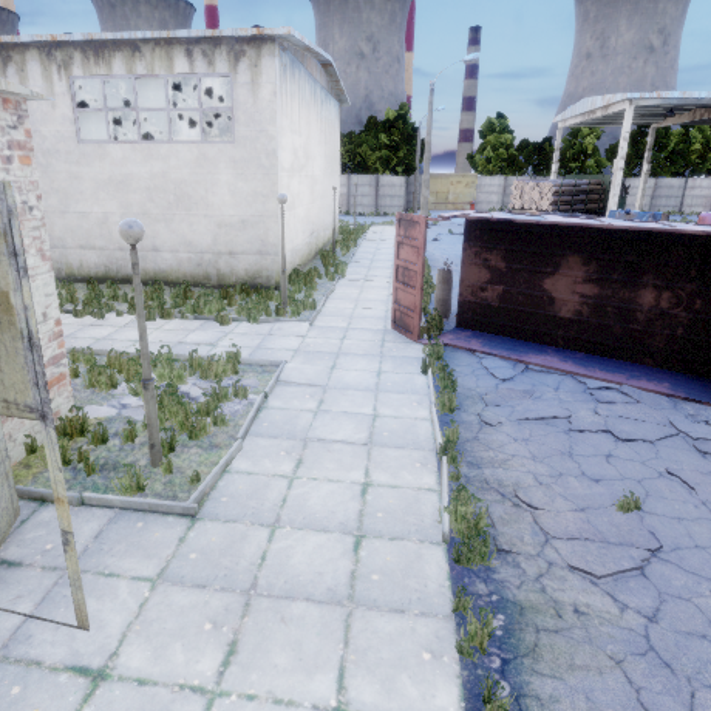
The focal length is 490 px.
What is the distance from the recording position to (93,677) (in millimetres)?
4205

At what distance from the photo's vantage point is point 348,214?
46696 millimetres

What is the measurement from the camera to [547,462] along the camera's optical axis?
24.7 feet

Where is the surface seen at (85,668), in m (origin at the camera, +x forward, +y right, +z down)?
(4.27, -2.30, 2.64)

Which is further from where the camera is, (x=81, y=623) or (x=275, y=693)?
(x=81, y=623)

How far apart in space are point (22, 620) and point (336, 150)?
28532 millimetres

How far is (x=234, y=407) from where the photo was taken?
880cm

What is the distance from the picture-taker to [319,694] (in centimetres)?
419

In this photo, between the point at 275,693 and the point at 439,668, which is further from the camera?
the point at 439,668

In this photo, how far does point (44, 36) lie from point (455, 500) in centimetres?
1824

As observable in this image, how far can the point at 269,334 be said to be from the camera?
12.7 meters

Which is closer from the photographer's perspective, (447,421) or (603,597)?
(603,597)

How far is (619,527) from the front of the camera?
6228mm

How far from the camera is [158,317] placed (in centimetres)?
1390

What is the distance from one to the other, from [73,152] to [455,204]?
148ft

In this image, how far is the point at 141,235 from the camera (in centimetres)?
588

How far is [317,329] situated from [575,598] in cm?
914

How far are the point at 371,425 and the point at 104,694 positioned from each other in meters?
5.12

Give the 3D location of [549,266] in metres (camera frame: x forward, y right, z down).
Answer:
(11.52, 4.44, -2.09)

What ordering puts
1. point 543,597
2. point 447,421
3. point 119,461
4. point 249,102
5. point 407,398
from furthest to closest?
point 249,102 → point 407,398 → point 447,421 → point 119,461 → point 543,597

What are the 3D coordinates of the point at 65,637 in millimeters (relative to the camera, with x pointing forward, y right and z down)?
(4526, -2636, 2540)

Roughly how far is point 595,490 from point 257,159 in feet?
44.8

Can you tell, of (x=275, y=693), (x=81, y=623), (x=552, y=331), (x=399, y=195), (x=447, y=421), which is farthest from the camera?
(x=399, y=195)
